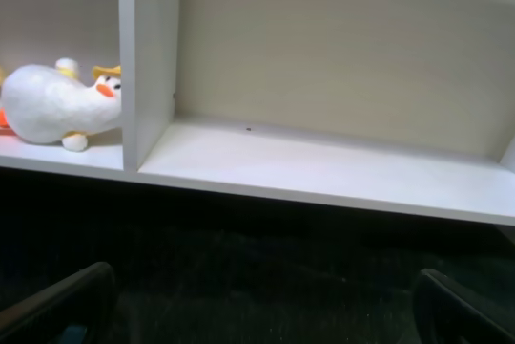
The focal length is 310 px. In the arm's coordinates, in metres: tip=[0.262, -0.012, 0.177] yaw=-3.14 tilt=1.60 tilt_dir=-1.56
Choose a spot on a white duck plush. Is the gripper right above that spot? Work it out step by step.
White duck plush: pixel (59, 110)
Where the gripper would land: below the image
Offset right in the image ≈ -0.196 m
Offset up in the image ≈ 0.209 m
Image right, in the arm's axes = (cos(yaw), sin(yaw)) = (cos(-3.14), sin(-3.14)) = (-1.000, -0.002)
Image up, in the arm's axes = (-sin(yaw), cos(yaw)) = (0.002, -1.000)
Move = offset right × image right + offset up × image up = -0.196 × (-1.000, -0.002) + 0.209 × (0.002, -1.000) = (0.196, -0.209) m
Goal = tip + move = (0.262, -0.012) + (0.196, -0.209) = (0.458, -0.221) m
Distance to move = √(0.196² + (-0.209)²) = 0.287 m
Lined up (within 0.02 m)? 0.287 ≥ 0.02, so no
